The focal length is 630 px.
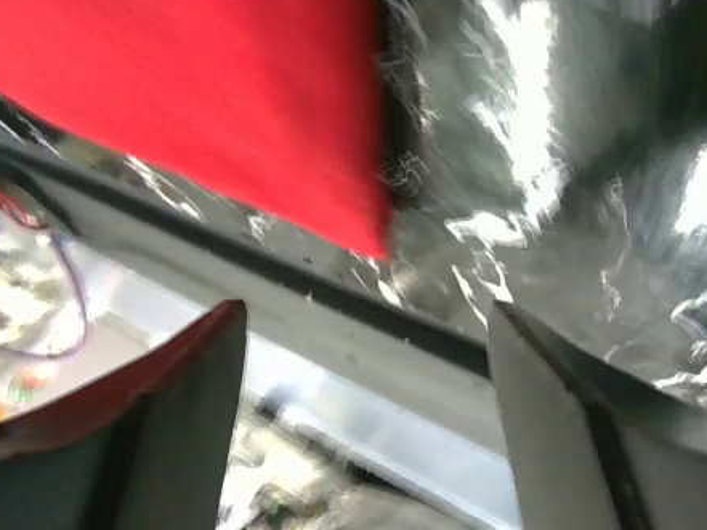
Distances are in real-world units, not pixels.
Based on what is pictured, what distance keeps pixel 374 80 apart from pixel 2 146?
12.88 inches

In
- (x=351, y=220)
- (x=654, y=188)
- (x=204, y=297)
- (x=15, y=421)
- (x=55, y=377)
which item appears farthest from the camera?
(x=55, y=377)

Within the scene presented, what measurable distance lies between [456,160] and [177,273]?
0.971 ft

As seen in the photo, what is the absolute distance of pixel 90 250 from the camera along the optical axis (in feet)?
1.654

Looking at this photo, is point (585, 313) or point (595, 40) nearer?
point (595, 40)

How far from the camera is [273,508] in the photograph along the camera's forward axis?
3.440 ft

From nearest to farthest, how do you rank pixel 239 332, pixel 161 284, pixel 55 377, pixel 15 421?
pixel 15 421, pixel 239 332, pixel 161 284, pixel 55 377

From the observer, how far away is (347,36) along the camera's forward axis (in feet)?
0.376

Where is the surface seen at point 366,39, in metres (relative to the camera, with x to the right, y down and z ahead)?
(0.002, -0.043, 0.116)

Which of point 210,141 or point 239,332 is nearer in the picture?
point 239,332

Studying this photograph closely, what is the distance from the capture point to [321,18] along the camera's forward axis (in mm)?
112

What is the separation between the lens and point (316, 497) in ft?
3.412

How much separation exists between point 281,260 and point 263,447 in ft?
2.784

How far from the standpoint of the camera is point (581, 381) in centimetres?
9.4

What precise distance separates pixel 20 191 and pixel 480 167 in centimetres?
38.1

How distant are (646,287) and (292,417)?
0.728 meters

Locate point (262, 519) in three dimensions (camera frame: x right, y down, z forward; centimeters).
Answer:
(-14.8, 41.3, 104.6)

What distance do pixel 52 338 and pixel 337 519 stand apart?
522 millimetres

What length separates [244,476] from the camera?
1063mm

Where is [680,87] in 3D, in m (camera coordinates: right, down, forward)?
(0.049, -0.026, 0.090)

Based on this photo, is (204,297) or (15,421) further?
(204,297)

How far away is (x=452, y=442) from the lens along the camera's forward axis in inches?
16.33

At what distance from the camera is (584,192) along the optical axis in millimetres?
123
